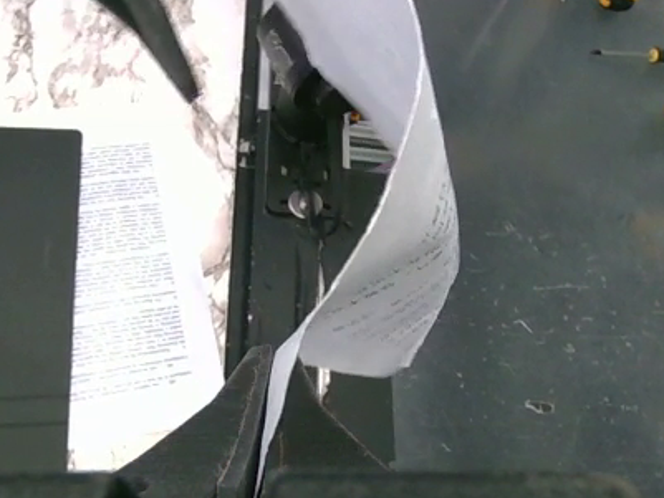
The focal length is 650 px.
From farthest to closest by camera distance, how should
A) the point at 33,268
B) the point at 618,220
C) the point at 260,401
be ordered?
1. the point at 618,220
2. the point at 33,268
3. the point at 260,401

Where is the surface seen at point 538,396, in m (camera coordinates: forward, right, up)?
(0.571, 0.181, -0.130)

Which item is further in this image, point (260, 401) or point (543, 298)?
point (543, 298)

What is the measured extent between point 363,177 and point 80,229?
259 mm

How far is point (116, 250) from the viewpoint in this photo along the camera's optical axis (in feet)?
1.746

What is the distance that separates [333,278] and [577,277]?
9.53 inches

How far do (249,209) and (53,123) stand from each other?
0.188 m

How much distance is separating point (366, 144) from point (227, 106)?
0.137 metres

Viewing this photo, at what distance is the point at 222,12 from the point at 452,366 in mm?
414

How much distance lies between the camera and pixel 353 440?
9.1cm

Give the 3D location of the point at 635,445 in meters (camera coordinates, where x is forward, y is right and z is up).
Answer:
(0.574, 0.268, -0.175)

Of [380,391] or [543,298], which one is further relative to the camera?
[543,298]

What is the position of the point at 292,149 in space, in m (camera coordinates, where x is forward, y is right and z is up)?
(0.601, -0.037, 0.091)

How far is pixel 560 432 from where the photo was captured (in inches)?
22.12

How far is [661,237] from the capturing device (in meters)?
0.675

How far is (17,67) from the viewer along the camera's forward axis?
58.0 centimetres

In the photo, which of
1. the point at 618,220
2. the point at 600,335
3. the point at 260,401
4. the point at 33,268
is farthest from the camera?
the point at 618,220

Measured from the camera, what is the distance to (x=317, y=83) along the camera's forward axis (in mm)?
501

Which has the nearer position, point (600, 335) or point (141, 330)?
point (141, 330)

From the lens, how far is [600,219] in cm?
66.6

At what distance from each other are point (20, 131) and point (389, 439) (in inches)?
16.09

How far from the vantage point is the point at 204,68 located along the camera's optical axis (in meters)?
0.628

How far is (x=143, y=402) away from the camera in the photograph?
48.8 centimetres
